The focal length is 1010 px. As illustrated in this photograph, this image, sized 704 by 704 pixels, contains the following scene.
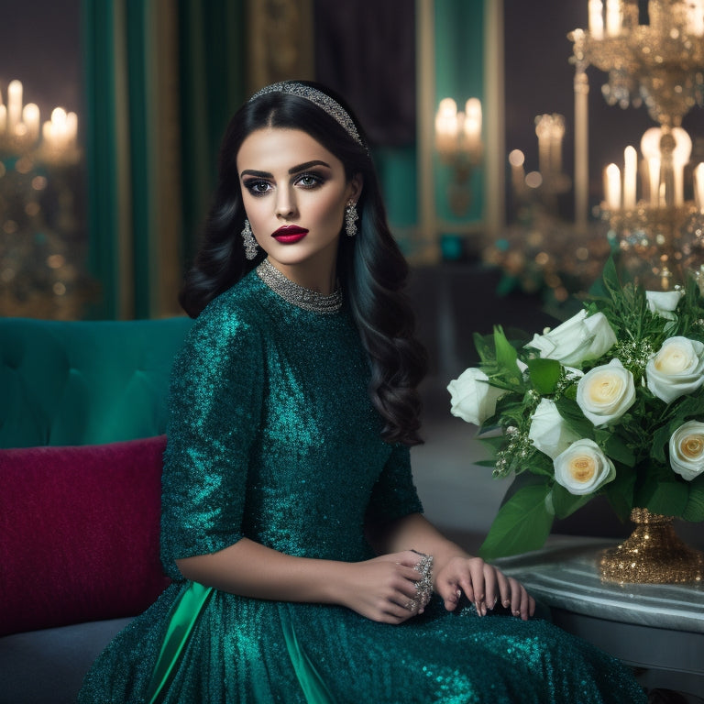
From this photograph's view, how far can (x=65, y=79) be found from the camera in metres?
5.23

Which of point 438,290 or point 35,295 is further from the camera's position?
point 438,290

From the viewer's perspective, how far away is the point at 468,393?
1.64 meters

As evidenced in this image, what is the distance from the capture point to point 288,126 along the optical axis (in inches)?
60.2

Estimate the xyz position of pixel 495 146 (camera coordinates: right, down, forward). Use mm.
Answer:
(1096, -1572, 7676)

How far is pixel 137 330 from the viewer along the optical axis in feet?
7.29

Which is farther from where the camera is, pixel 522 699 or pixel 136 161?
pixel 136 161

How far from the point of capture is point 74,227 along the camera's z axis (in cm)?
529

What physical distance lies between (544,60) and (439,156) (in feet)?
3.46

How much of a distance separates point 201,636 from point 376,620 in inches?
10.1

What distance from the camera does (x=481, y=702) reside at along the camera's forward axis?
1.28 meters

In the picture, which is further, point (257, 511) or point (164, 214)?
point (164, 214)

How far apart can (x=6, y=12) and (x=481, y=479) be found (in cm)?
360

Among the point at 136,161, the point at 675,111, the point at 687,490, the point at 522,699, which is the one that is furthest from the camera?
the point at 136,161

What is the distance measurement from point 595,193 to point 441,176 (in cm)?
121

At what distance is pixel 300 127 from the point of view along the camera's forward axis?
153 cm

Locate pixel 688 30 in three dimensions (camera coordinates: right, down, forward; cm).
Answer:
(123, -117, 367)

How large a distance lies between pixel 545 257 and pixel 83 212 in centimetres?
280

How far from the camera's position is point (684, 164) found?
5004 mm

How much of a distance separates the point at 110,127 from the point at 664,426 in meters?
4.61

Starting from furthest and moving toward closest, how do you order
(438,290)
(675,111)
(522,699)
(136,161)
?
1. (438,290)
2. (136,161)
3. (675,111)
4. (522,699)

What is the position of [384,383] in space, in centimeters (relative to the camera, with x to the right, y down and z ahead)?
(5, 5, 167)

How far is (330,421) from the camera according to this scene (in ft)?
5.12
